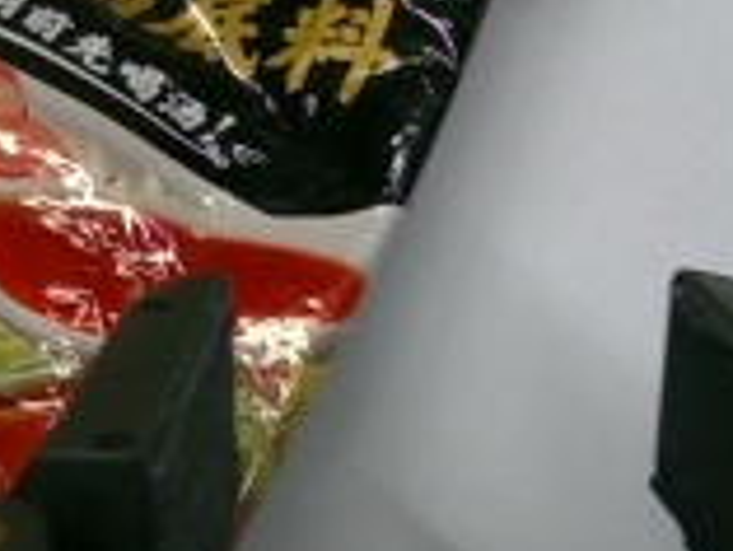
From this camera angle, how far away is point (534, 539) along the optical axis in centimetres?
13.3

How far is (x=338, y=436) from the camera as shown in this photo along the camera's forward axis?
0.139m

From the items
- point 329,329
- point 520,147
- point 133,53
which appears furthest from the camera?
point 520,147

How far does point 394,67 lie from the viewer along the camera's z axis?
14.5 centimetres

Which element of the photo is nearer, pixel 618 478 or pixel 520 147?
pixel 618 478

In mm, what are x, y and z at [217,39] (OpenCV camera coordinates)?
(-22, -35, 152)

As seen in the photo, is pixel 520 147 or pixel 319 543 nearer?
pixel 319 543

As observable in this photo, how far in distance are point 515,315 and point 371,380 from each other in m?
0.025

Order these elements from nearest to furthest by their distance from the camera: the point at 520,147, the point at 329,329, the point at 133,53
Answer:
the point at 329,329 < the point at 133,53 < the point at 520,147

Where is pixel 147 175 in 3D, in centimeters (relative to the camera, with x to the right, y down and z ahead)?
(-2.8, -1.3, 13.2)

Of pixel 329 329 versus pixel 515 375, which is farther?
pixel 515 375

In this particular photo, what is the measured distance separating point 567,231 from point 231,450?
0.088 m

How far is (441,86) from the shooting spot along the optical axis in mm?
144

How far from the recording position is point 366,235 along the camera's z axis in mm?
130

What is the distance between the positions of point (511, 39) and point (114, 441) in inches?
5.37

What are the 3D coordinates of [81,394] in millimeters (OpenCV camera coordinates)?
(-21, 9, 74)

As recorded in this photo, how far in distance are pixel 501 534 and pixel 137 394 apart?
0.073 m

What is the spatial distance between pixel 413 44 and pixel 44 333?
0.219ft

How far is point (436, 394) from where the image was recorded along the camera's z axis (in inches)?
5.66

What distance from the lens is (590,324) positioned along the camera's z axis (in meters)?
0.152

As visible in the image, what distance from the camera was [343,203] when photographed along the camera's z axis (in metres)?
0.133

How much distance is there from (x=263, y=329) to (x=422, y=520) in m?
0.035

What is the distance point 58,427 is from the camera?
0.231 ft
